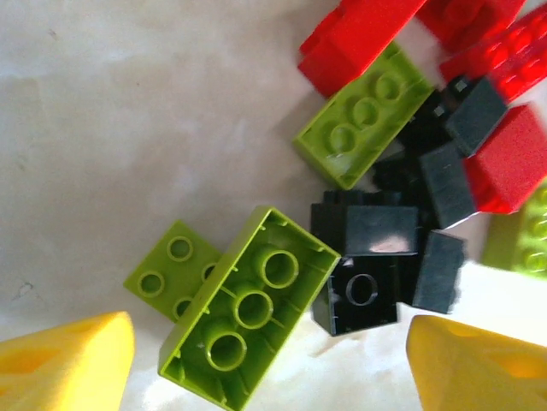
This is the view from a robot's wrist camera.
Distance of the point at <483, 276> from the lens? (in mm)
179 millimeters

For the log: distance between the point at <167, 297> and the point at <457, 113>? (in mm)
134 millimeters

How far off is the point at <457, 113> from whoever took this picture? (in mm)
133 millimeters

